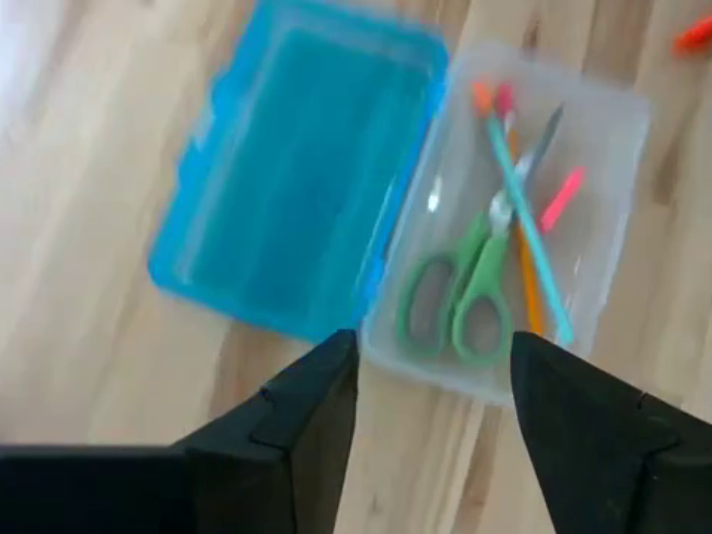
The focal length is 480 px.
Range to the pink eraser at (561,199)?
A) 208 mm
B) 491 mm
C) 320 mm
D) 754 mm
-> C
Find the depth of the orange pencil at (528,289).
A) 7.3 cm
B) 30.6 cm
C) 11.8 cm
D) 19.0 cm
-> B
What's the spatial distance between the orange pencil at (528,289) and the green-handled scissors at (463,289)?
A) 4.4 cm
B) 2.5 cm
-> A
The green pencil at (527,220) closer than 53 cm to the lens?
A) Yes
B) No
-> A
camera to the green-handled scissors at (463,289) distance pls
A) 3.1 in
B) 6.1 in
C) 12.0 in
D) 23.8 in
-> C
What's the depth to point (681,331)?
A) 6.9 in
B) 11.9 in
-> B
